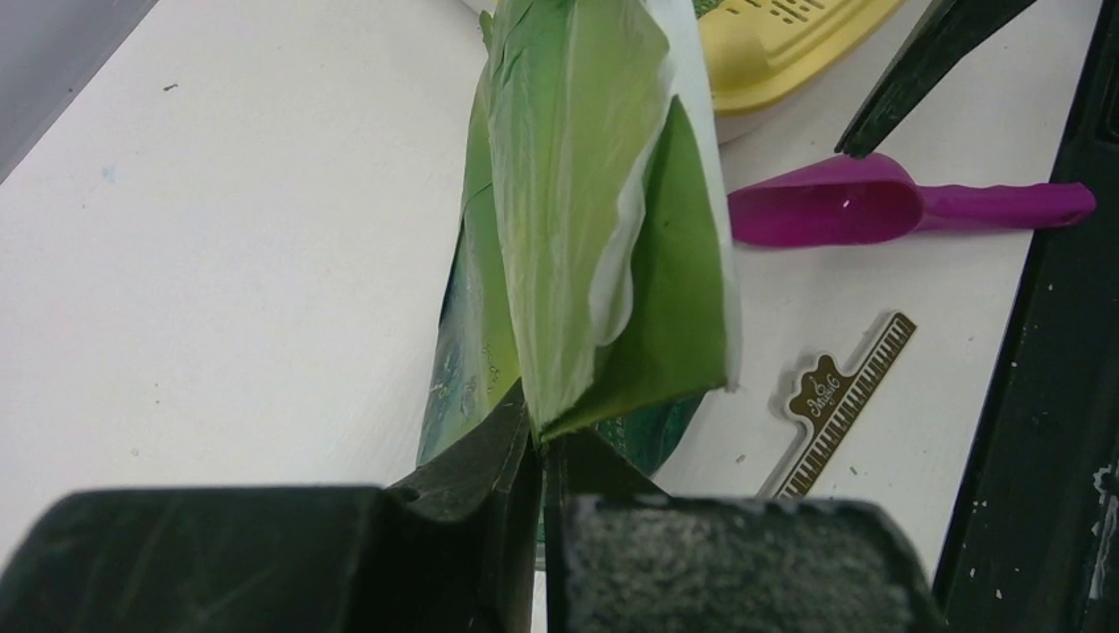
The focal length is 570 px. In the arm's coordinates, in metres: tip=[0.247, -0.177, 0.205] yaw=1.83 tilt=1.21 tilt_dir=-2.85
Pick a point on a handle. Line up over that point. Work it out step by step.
Handle: pixel (1039, 205)
Going straight down, the gripper lands at: (548, 386)
Gap right in the picture: about 0.273 m
Gap up in the picture: about 0.146 m
Picture right, in the arm's axes = (cos(yaw), sin(yaw)) = (cos(1.83), sin(1.83)) = (-0.256, 0.967)
Picture up, in the arm's axes = (-sin(yaw), cos(yaw)) = (-0.967, -0.256)
Move = gap right * picture right + gap up * picture up = 0.273 * (-0.256, 0.967) + 0.146 * (-0.967, -0.256) = (-0.211, 0.227) m
Goal = tip + move = (0.247, -0.177) + (-0.211, 0.227) = (0.036, 0.050) m
Distance to move = sqrt((-0.211)^2 + 0.227^2) = 0.310 m
Lined up already (within 0.02 m)? 0.310 >= 0.02, so no
